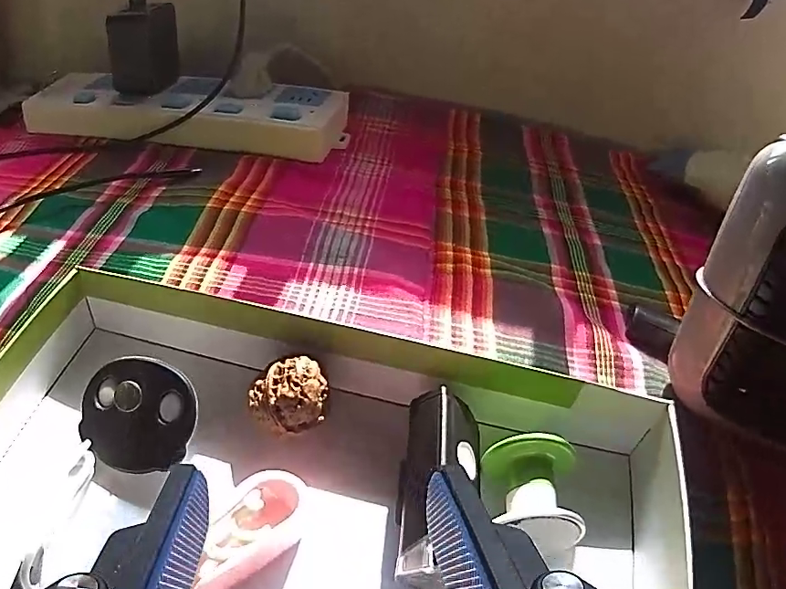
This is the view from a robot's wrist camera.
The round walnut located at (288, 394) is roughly 1 inch across.
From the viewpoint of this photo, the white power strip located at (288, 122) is 14 inches away.
